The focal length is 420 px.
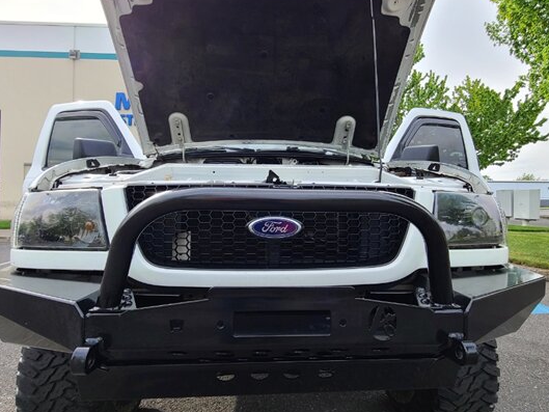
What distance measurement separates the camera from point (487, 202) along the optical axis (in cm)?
188

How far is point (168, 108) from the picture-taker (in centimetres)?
277

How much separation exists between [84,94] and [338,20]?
1614cm

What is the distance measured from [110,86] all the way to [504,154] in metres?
15.8

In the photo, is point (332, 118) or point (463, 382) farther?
point (332, 118)

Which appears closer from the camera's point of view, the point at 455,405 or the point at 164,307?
the point at 164,307

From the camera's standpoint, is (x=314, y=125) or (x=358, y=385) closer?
(x=358, y=385)

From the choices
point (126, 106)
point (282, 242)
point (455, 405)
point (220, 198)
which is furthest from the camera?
point (126, 106)

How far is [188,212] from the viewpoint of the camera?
1616mm

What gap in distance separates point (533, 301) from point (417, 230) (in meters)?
0.61

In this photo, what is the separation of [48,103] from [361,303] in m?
18.0

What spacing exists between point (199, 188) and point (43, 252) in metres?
0.70

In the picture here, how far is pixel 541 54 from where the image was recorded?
10.7 metres

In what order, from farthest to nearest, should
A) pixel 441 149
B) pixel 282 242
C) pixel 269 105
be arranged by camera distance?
pixel 441 149, pixel 269 105, pixel 282 242

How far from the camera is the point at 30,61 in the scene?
16.2 meters

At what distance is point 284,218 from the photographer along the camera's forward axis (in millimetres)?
1511

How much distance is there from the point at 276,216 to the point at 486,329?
0.84 meters

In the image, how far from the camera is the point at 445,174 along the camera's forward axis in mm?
2099

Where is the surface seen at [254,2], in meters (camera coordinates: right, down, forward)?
(-0.11, -1.15, 2.38)

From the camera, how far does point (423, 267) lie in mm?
1606

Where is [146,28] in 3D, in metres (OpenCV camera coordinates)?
(-0.73, -1.03, 2.44)

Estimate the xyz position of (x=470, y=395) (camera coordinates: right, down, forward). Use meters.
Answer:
(0.89, 0.86, 1.93)

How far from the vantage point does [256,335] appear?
1374 millimetres
